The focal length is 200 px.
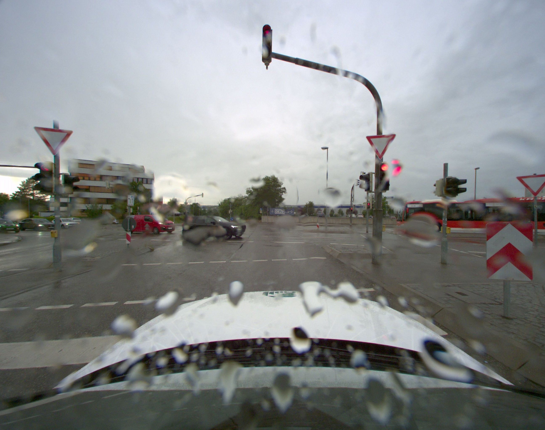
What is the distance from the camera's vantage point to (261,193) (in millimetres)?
49692

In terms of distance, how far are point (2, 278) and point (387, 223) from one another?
119ft

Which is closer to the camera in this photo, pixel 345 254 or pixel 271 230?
pixel 345 254

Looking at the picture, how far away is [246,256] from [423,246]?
8.89m

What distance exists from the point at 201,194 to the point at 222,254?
3673 centimetres

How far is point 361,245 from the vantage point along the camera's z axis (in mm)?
10191

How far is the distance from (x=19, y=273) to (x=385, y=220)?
36059 millimetres

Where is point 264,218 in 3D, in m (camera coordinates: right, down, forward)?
(-2.76, 1.06, 46.63)

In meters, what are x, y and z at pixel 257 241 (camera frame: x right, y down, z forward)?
(-1.07, 1.61, 11.77)

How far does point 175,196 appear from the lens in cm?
3891

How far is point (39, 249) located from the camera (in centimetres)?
1078

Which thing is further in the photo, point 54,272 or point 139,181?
point 139,181

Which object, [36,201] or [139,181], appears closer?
[139,181]

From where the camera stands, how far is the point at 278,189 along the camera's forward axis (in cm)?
5060

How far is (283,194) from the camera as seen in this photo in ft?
171

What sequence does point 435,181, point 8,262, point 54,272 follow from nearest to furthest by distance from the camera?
1. point 54,272
2. point 435,181
3. point 8,262

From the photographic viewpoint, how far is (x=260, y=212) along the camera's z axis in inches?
1885

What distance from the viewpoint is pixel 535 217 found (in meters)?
15.5

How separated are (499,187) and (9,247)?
23.2 meters

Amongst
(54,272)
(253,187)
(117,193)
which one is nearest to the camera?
(54,272)

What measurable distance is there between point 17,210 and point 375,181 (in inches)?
4818

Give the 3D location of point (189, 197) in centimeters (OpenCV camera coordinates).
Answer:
(-1800, -325, 4223)

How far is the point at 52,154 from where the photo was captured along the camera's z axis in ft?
18.5
